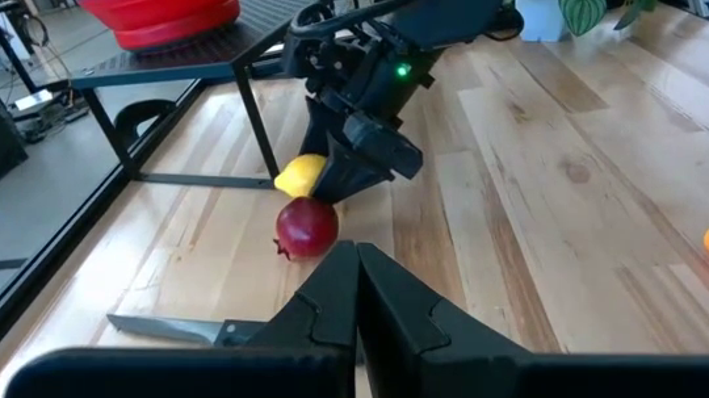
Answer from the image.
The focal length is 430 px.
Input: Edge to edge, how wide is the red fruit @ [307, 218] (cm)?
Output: About 4.7 cm
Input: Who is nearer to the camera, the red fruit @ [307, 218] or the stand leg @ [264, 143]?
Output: The red fruit
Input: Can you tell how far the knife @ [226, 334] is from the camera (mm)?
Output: About 284 mm
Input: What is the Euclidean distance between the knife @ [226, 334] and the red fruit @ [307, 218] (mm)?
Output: About 99 mm
